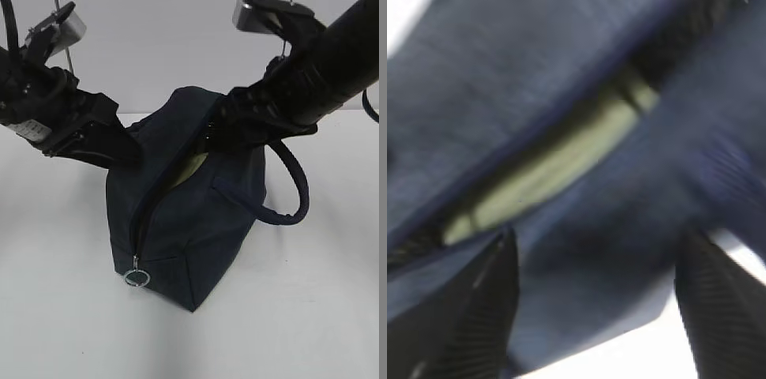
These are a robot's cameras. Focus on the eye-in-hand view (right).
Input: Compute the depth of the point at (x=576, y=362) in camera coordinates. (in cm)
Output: 31.4
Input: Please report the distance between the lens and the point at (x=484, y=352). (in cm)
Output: 9.2
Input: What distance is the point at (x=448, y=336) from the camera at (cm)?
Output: 7.1
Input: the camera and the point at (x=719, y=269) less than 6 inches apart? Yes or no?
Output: Yes
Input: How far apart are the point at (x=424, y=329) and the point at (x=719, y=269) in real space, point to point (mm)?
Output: 63
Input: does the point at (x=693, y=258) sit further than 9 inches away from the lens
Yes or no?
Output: No
